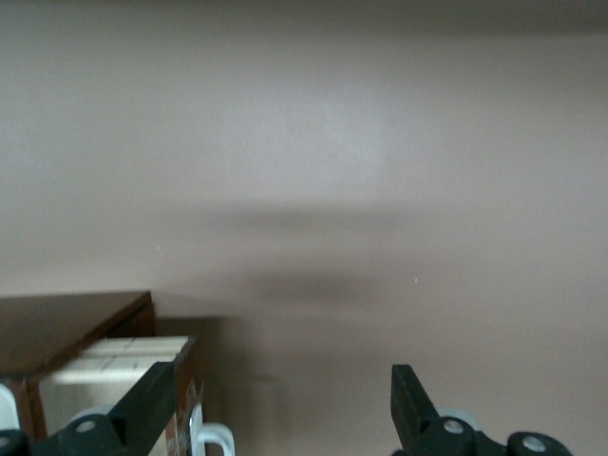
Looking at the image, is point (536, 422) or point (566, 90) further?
point (536, 422)

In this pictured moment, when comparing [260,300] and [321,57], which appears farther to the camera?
[260,300]

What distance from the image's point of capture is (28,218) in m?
0.466

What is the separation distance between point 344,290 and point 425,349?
0.444 ft

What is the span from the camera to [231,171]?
448 mm

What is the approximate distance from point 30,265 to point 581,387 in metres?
0.748

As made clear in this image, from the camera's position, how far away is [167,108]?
0.436 meters

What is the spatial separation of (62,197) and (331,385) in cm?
42.5

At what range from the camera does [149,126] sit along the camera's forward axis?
44.0 centimetres

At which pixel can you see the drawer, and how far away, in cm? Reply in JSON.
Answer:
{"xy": [114, 367], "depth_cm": 32.1}

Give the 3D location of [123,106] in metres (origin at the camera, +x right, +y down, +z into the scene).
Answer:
(-0.218, -0.151, 0.437)

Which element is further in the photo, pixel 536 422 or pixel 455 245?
pixel 536 422

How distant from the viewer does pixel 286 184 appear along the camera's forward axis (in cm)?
44.9

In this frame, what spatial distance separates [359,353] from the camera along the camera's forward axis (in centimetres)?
48.9

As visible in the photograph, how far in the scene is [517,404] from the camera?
49.8 centimetres

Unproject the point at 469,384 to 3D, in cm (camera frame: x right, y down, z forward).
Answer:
(22.0, 20.3, 49.4)

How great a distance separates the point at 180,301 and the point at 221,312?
55 millimetres

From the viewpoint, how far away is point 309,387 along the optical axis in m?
0.500
